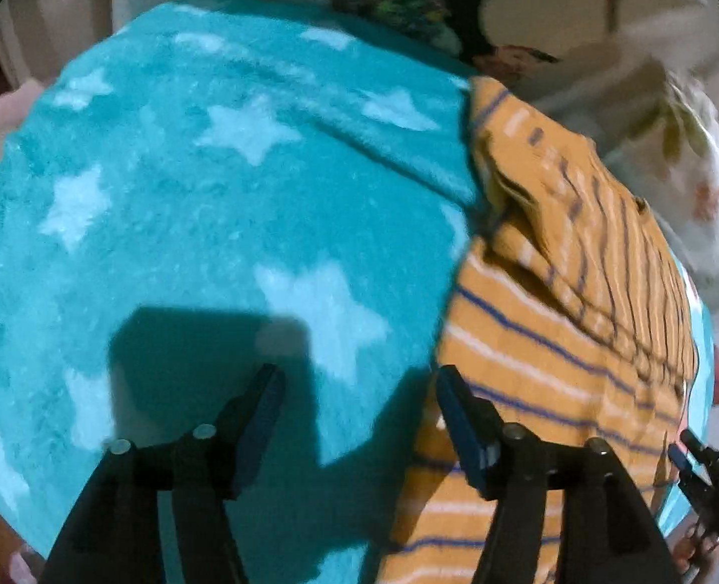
What's the distance from my viewpoint to the spot at 129,374? Give it in centimeters.
10.1
the depth at the spot at 491,335? Give it in centimeters.
14.4
Depth of the spot at 559,365 from the viewer? Give it in centimeters.
15.3
From the viewpoint of this shot, is the spot at 263,349 under 6 centimeters away?
no
Determine the additional camera distance of the spot at 199,58 over the spot at 137,320. Give it in centimeters.
3.7
